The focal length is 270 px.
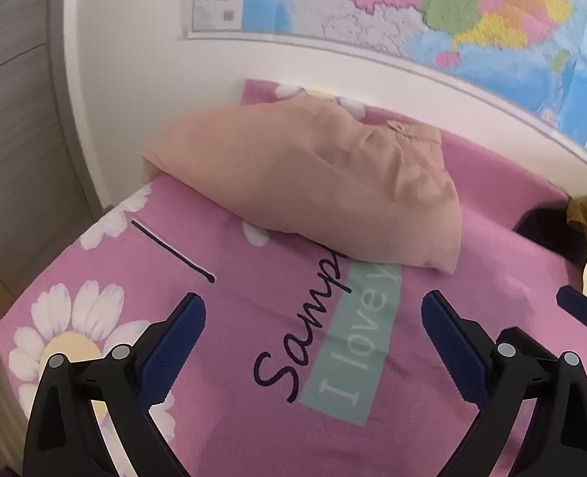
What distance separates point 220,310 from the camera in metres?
0.216

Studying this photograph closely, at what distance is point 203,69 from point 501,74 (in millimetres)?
543

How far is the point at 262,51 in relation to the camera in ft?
1.278

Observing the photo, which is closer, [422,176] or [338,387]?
[338,387]

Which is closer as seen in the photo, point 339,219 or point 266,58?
point 339,219

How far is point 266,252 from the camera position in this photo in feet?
0.862

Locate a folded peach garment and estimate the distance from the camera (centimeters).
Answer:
(313, 185), 26.2 centimeters

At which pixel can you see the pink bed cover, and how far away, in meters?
(234, 331), 0.204 meters

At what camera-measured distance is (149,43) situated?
0.462m

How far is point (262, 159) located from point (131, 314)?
0.203 m

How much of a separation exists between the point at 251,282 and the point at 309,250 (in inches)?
2.63

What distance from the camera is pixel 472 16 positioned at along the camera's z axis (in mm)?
207

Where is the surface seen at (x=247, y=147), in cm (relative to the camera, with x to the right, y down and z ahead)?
(-5.2, -10.0, 28.6)

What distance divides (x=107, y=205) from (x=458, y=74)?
1513 millimetres

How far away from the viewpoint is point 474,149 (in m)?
0.334

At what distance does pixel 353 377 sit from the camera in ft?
0.599

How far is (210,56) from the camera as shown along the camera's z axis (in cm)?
43.5

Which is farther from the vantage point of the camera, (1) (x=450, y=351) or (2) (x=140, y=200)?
(2) (x=140, y=200)

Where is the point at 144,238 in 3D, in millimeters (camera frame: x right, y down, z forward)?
(-162, 3, 262)
